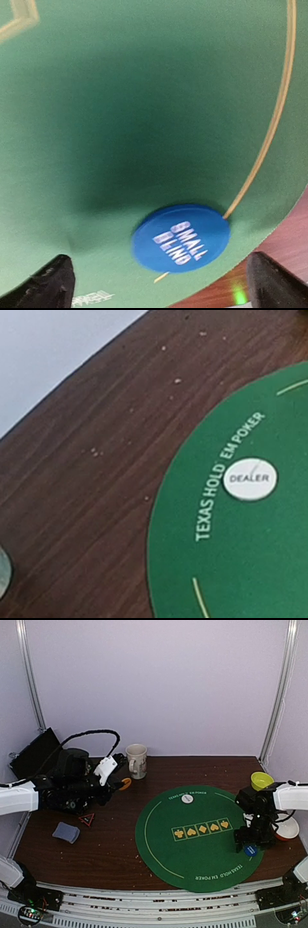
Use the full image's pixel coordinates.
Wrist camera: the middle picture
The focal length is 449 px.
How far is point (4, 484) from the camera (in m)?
0.482
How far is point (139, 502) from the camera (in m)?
0.413
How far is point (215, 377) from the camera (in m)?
0.502
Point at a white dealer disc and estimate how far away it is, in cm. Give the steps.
Location: (249, 479)
Edge pixels: (223, 479), (276, 479)
Size in the image = 276 − 223 = 53 px
Actual size ≈ 4.8 cm
Depth = focal length × actual size / size in the image = 449 × 4.8 / 53 = 40.7 cm
